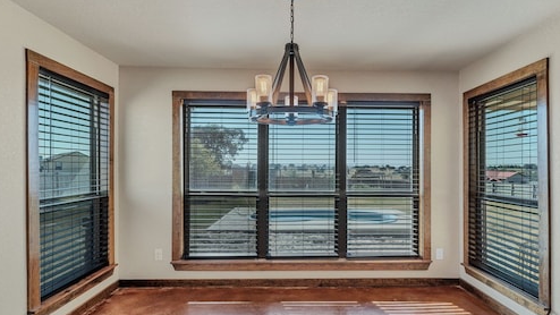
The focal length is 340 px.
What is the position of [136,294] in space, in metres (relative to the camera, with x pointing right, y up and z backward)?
(-1.51, -1.44, -3.62)

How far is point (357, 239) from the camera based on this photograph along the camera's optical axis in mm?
3892

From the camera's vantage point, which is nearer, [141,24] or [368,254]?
[141,24]

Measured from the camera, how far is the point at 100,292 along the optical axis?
346 centimetres

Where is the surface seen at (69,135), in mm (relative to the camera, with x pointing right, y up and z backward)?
(-1860, 194, -3096)

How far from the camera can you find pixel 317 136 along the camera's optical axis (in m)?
3.91

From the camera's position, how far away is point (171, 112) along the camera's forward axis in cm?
382

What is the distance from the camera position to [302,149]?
3.91m

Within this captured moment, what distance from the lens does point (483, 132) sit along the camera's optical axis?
3.45m

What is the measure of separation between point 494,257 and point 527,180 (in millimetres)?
892

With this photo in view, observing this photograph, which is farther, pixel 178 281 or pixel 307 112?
pixel 178 281

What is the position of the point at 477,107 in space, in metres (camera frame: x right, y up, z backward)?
(2.11, 0.53, -3.55)

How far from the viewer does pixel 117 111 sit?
3.82 meters

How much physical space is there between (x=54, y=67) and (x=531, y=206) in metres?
4.06

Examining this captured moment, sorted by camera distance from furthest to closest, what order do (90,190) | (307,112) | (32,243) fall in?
1. (90,190)
2. (32,243)
3. (307,112)

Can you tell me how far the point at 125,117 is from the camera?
383 centimetres

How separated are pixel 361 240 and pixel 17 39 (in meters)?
3.60

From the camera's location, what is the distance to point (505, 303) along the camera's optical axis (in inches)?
116

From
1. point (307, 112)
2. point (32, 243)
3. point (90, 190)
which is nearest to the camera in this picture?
point (307, 112)

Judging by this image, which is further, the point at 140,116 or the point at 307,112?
the point at 140,116

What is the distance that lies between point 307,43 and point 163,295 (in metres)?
2.90

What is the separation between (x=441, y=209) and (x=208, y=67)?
308cm

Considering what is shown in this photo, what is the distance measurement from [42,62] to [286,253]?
113 inches
